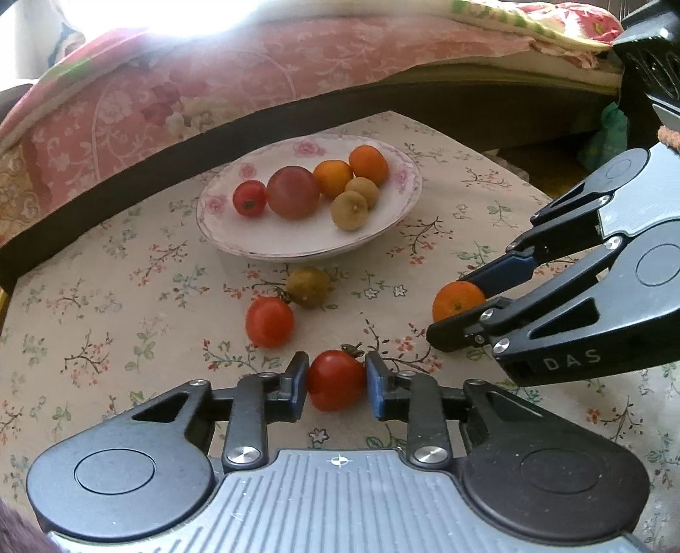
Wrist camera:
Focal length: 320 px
Question: Suppose a half-photo thumbnail must exclude the part of the pink flowered bed cover near x=212, y=75. Which half, left or right, should it show? Return JSON.
Answer: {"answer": "right"}

Question: If you swept your eyes down from the top edge of the picture, which of the red tomato near x=335, y=380 or the small tomato near x=249, y=197 would you come to first? Return JSON.
Answer: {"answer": "the small tomato"}

